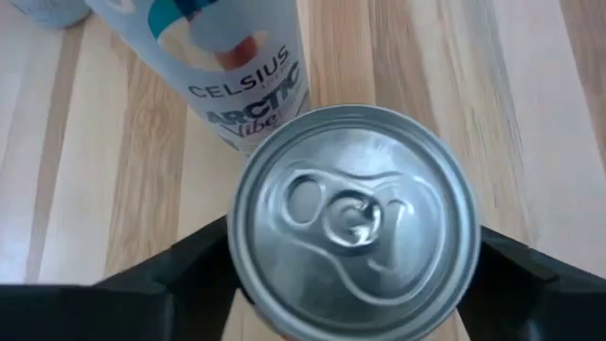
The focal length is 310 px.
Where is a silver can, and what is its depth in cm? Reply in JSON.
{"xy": [354, 230], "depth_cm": 6.7}
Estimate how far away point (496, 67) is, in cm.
20.4
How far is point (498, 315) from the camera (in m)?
0.07
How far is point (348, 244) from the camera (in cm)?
6.6
